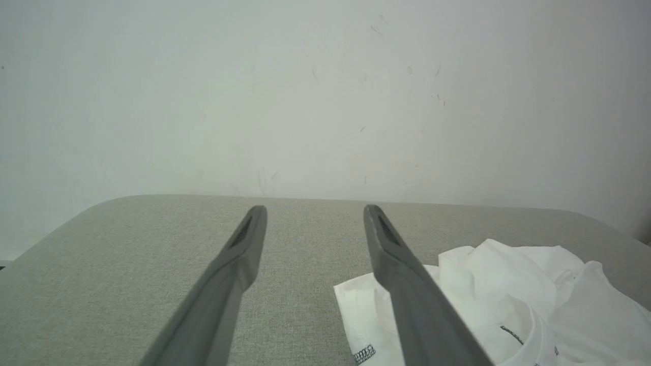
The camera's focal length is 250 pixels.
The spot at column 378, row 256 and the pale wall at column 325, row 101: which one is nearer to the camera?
the spot at column 378, row 256
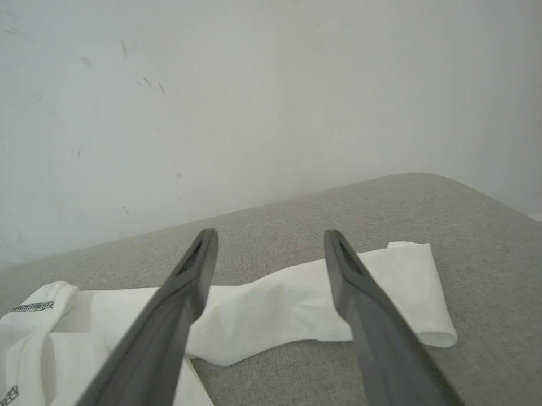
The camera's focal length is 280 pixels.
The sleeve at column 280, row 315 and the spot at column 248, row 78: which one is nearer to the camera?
the sleeve at column 280, row 315
